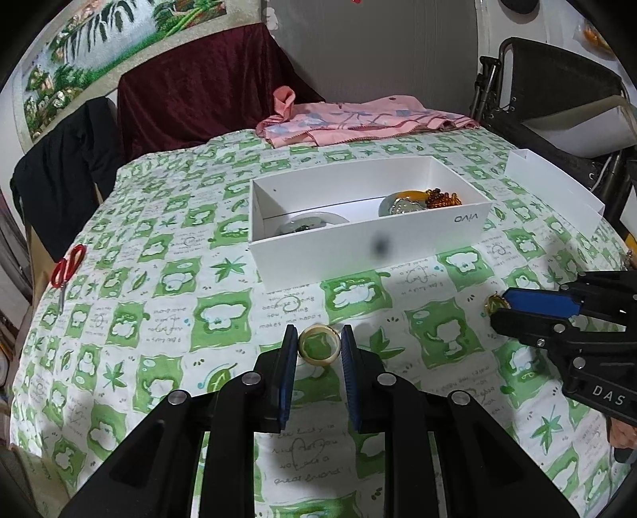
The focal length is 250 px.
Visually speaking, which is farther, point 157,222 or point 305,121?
point 305,121

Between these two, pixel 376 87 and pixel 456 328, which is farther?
pixel 376 87

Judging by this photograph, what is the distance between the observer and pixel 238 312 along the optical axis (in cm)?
15.9

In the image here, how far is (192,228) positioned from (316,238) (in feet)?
0.54

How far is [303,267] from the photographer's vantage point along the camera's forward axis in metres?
0.16

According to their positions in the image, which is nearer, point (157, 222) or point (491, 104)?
point (157, 222)

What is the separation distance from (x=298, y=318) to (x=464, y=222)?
0.14 m

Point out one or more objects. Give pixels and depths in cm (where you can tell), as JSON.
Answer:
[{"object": "white box lid", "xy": [553, 187]}, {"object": "dark red draped chair", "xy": [199, 88], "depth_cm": 40.4}, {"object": "pink cloth", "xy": [358, 122]}, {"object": "black folding chair", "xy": [557, 92]}, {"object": "open white box", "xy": [358, 243], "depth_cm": 15.6}]

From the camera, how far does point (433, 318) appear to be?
0.471 ft

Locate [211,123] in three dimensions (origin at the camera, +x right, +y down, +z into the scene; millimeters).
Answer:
(-262, -357, 472)

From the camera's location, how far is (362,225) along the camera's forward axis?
0.15 metres

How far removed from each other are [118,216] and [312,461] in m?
0.43

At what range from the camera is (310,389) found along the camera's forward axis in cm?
12.1

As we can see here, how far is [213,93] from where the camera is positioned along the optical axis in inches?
16.59

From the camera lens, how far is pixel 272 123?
45.4 centimetres

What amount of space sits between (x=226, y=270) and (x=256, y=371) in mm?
121

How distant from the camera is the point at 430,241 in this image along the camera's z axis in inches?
6.69

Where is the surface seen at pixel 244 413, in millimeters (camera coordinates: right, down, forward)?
(-23, 43, 62)
